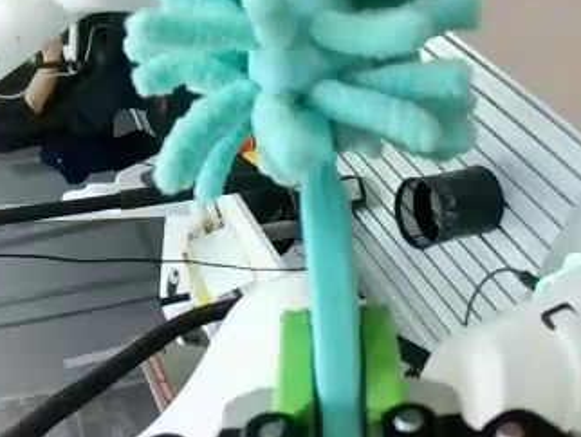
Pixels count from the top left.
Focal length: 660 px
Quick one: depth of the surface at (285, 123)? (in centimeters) The surface at (285, 123) sits about 11.7 centimeters away.
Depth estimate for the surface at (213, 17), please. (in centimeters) Somewhere near 11.8 centimeters.
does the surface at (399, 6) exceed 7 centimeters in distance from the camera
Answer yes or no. Yes.
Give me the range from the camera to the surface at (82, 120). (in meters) It's 2.964 meters away.
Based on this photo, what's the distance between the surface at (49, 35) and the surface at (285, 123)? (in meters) Estimated: 0.903 meters.
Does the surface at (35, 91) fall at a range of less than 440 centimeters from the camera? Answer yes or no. Yes.
